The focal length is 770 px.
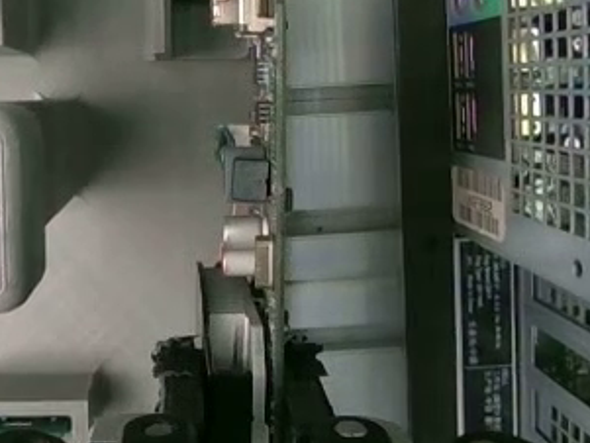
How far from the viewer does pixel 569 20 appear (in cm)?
16.7

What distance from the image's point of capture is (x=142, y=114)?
0.238m

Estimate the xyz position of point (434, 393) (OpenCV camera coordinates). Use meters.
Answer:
(0.043, 0.054, 0.258)

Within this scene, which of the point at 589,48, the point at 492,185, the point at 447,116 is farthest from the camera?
the point at 447,116

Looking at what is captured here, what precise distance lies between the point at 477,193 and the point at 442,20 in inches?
2.11

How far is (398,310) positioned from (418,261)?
0.023m

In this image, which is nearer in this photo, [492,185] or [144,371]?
[492,185]

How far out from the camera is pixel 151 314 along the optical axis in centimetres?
24.9

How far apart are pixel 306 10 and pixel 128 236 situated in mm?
92

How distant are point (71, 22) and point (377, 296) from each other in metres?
0.133

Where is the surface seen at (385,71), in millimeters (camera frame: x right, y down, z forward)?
(29, -49, 251)

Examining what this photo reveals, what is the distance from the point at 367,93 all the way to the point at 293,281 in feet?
0.218

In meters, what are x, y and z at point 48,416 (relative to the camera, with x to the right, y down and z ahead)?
(-0.073, 0.058, 0.226)

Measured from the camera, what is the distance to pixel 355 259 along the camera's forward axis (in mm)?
262

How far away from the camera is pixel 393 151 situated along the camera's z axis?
0.840ft

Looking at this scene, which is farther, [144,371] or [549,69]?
[144,371]

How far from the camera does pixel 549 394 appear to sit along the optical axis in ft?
0.780

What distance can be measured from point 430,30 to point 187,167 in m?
0.086

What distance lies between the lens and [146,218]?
0.799 feet

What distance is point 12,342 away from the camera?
244 mm

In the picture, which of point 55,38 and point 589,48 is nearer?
point 589,48

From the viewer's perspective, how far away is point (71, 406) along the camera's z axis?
22.6cm

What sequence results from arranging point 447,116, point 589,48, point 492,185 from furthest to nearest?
point 447,116, point 492,185, point 589,48
